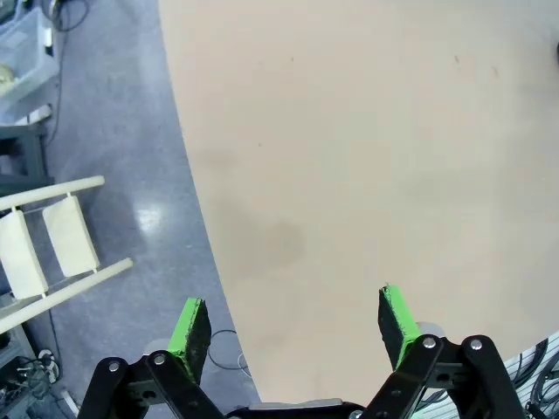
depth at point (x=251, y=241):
329mm
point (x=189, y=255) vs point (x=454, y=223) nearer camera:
point (x=454, y=223)
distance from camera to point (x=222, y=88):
305mm
